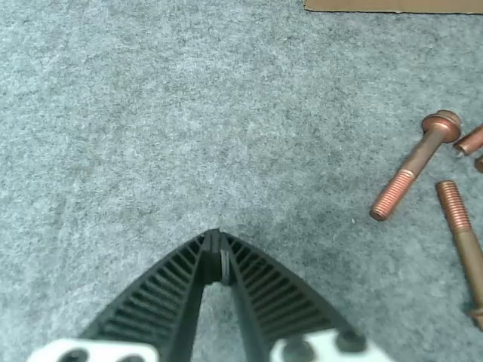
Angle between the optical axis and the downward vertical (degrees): 23°
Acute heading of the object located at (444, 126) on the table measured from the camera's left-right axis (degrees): 45°
